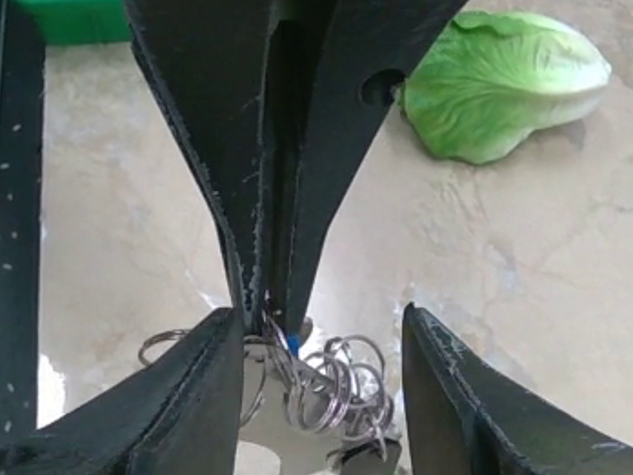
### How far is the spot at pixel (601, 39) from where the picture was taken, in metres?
Looking through the camera, the spot at pixel (601, 39) is about 0.714 meters away.

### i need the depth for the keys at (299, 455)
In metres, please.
The distance from the camera to the keys at (299, 455) is 0.220 meters.

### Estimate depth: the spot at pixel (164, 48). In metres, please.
The z-distance from the camera to the spot at pixel (164, 48) is 0.102 meters.

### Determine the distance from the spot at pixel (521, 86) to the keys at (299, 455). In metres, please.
A straight line from the spot at pixel (521, 86) to the keys at (299, 455) would be 0.424 meters long.

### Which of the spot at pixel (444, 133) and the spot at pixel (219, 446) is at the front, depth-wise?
For the spot at pixel (444, 133) versus the spot at pixel (219, 446), closer to the camera is the spot at pixel (219, 446).

